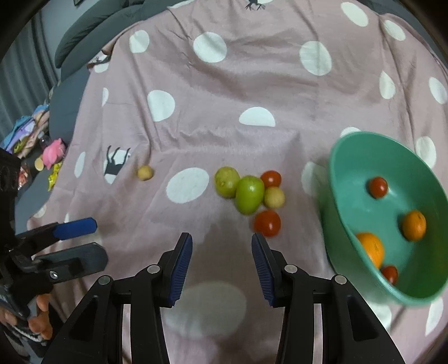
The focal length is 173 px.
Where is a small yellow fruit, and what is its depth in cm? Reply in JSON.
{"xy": [274, 197], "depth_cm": 18.6}
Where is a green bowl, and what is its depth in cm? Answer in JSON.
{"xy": [349, 156], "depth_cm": 16.5}
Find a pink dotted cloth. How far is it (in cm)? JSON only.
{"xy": [252, 83], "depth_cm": 27.2}
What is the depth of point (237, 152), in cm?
27.8
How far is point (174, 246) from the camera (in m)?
0.189
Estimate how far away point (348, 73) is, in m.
0.209
